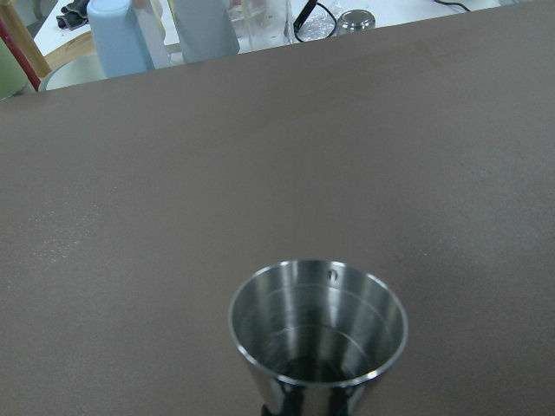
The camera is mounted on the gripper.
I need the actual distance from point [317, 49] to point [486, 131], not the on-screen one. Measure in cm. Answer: 20.6
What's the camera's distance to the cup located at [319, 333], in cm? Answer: 21.3
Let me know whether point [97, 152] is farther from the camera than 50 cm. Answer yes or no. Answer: No.
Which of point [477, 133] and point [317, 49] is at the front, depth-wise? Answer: point [477, 133]
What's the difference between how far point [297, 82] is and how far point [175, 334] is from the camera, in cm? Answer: 16.3
